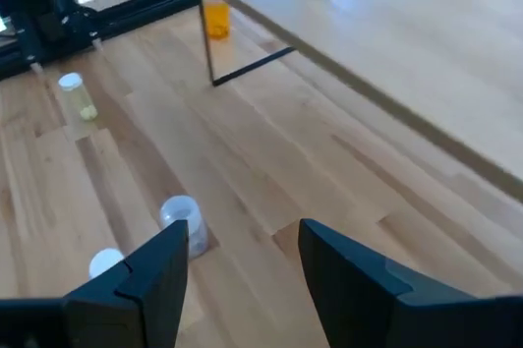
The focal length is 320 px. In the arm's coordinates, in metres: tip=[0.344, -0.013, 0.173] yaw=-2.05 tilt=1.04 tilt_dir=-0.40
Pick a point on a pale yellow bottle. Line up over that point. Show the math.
Pale yellow bottle: pixel (71, 82)
Spot straight below the gripper: (265, 346)
Error right in the image ~ -0.209 m
Error up in the image ~ 0.283 m
Image right, in the arm's axes = (cos(yaw), sin(yaw)) = (cos(-2.05), sin(-2.05)) = (-0.461, -0.887)
Image up, in the arm's axes = (-sin(yaw), cos(yaw)) = (0.887, -0.461)
Move = error right * image right + error up * image up = -0.209 * (-0.461, -0.887) + 0.283 * (0.887, -0.461) = (0.347, 0.055) m
New position = tip + move = (0.344, -0.013) + (0.347, 0.055) = (0.691, 0.042) m
Length of the move = sqrt(0.347**2 + 0.055**2) = 0.351 m
Lined up to begin with (within 0.02 m)? 0.351 >= 0.02, so no
